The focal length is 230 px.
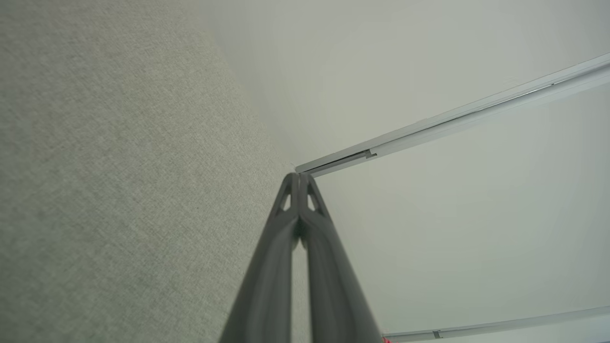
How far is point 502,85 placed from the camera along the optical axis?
594 mm

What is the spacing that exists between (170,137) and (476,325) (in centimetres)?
152.3

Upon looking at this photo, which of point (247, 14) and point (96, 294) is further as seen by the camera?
point (247, 14)

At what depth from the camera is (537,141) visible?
647 mm

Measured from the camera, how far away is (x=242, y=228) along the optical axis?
0.240 metres

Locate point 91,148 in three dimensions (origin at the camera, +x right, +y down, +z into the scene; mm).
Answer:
(-134, -8, 140)

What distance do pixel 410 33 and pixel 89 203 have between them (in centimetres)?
67.9

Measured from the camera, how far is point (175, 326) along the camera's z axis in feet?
0.487

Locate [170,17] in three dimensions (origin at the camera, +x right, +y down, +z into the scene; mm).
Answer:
(-160, -172, 269)

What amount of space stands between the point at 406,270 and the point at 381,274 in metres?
0.108

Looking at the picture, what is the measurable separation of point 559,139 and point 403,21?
0.552 m

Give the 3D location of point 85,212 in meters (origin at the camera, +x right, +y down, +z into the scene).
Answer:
(-0.124, 0.029, 0.126)

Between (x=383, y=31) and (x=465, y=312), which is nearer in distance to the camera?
(x=383, y=31)

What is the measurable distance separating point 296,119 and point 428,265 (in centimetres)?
80.6

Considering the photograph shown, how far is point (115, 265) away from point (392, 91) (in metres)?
0.674

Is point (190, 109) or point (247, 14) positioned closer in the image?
point (190, 109)

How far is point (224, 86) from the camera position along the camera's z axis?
1.057 feet

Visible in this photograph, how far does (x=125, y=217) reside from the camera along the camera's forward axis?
144 mm

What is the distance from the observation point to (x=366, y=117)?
68.8cm

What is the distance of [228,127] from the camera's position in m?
0.289

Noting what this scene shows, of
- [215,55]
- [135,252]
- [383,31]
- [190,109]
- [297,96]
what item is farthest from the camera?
[297,96]

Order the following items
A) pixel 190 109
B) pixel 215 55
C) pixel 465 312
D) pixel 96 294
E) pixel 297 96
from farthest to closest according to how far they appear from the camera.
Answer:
1. pixel 465 312
2. pixel 297 96
3. pixel 215 55
4. pixel 190 109
5. pixel 96 294

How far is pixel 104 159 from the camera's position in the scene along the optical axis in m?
0.145
